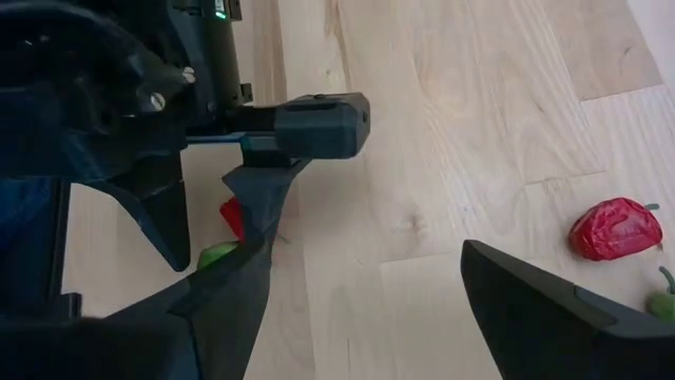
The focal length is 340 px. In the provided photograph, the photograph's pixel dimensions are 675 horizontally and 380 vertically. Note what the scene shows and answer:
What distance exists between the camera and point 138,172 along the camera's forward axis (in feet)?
0.601

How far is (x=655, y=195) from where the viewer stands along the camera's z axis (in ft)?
0.625

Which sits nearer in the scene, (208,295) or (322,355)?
(208,295)

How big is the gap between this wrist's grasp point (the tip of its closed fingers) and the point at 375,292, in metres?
0.104

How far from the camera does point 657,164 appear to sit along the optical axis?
0.194 m

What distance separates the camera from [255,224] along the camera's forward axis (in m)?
0.175

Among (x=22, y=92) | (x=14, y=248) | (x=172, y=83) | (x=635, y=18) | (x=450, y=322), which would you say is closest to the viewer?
(x=22, y=92)

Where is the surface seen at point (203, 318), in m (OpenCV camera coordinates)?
(-0.024, 0.022, 0.060)

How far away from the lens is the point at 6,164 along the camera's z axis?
4.37 inches

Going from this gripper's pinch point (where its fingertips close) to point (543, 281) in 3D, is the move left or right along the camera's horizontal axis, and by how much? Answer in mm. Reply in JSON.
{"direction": "right", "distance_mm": 36}

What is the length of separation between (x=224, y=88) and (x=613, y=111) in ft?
0.739

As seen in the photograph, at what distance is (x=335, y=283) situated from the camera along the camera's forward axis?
21.0 centimetres

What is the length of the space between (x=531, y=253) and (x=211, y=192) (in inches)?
8.23

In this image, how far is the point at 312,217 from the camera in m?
0.223

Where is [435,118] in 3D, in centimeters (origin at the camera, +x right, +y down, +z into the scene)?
(6.3, -4.8, 22.5)

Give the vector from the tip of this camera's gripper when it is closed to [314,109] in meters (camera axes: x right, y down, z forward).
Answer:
(-0.020, -0.051, 0.026)

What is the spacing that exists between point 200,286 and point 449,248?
0.164 metres

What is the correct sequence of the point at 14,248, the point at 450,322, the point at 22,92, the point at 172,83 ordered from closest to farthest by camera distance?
the point at 22,92, the point at 172,83, the point at 450,322, the point at 14,248

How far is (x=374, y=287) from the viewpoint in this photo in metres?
0.205

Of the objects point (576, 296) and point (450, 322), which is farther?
point (450, 322)

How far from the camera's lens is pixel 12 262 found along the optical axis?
0.544m

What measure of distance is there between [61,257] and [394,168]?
0.254 metres

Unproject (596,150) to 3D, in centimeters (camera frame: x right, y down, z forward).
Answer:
(15.3, -2.5, 20.2)

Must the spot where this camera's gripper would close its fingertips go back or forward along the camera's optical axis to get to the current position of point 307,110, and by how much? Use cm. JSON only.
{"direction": "forward", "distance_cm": 2.7}

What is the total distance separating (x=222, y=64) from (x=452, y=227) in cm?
15.4

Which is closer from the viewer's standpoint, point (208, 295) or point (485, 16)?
point (208, 295)
